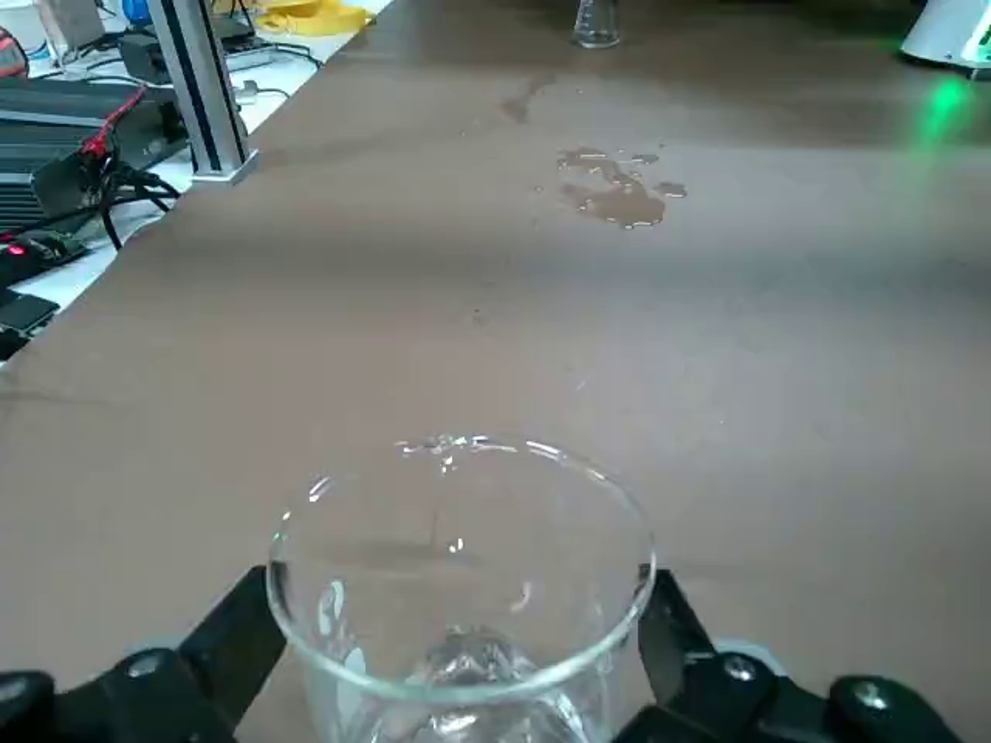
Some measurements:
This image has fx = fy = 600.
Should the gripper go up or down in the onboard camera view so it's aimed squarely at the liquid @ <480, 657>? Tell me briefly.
Move down in the image.
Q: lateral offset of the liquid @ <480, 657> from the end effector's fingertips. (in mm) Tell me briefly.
Roughly 2 mm to the right for the liquid @ <480, 657>.
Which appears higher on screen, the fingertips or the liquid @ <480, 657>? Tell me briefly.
The fingertips are higher in the camera image.
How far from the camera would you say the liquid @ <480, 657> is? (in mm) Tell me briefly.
Maybe 191 mm.
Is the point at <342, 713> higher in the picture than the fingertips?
No.
